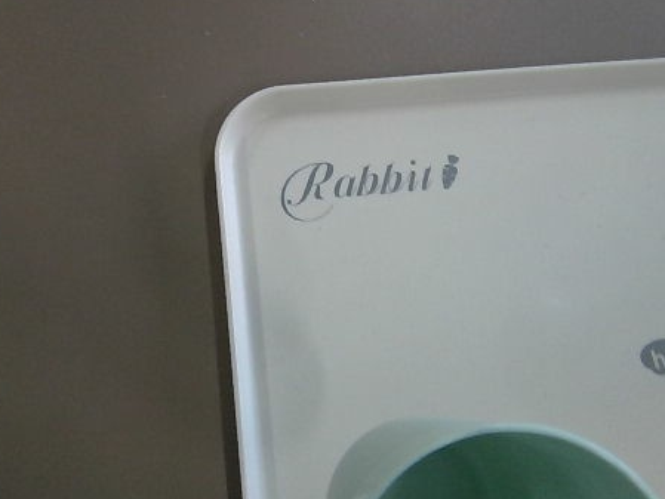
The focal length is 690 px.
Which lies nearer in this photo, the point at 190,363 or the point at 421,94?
the point at 190,363

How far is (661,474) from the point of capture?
32.6cm

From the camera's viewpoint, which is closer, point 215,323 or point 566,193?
point 215,323

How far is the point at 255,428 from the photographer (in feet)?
1.005

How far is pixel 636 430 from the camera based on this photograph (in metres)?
0.328

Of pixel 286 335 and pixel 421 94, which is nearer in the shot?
pixel 286 335

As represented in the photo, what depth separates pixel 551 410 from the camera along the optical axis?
1.062 feet

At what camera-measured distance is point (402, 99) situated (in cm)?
33.7

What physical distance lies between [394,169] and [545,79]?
8.9 cm

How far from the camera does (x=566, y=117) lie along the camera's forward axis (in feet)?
1.139

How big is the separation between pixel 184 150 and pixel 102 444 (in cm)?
13.8

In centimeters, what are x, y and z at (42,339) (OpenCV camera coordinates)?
(-13.0, 4.1, 30.2)

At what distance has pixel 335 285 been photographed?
32.1 cm

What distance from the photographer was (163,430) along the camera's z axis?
0.995ft

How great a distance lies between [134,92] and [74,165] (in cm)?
4.5

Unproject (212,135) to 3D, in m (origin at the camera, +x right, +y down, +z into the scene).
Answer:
(-0.058, -0.055, 0.326)

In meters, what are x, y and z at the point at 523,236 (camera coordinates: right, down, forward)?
(0.091, -0.007, 0.335)

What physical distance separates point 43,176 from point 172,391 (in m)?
0.116

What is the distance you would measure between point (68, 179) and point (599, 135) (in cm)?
25.8

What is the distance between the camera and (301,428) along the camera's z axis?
1.015 feet

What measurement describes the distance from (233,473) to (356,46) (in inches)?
8.28
